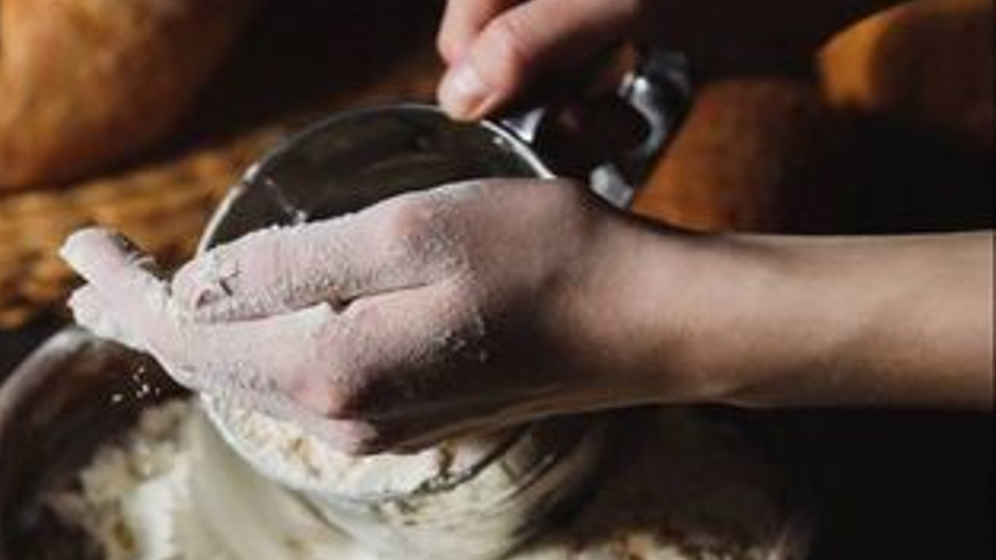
**Which one is closer up, the metal sieve at x=437, y=160 or the baked bread at x=758, y=163?
1. the baked bread
2. the metal sieve**
2

**Find the distance between the baked bread at x=758, y=163 and the metal sieve at x=437, y=160.
1. 0.23 metres
2. 0.38 metres**
1

